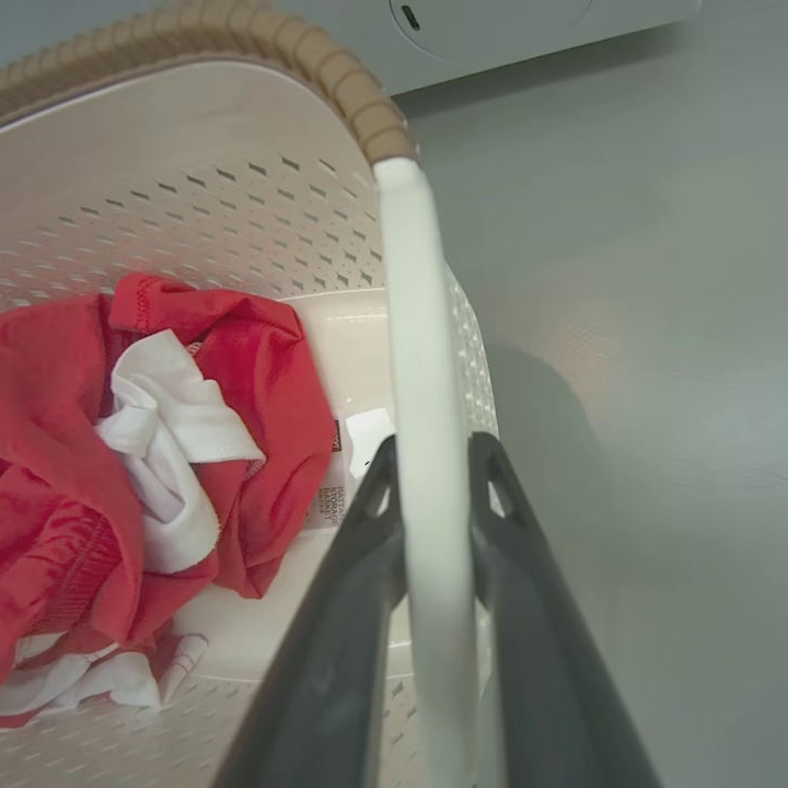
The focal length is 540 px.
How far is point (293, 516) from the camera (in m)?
0.224
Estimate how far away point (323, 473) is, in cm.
22.9
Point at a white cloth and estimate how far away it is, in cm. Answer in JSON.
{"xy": [171, 428], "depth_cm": 19.6}
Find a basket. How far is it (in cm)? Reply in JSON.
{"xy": [185, 149], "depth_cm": 16.2}
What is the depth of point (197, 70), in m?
0.132
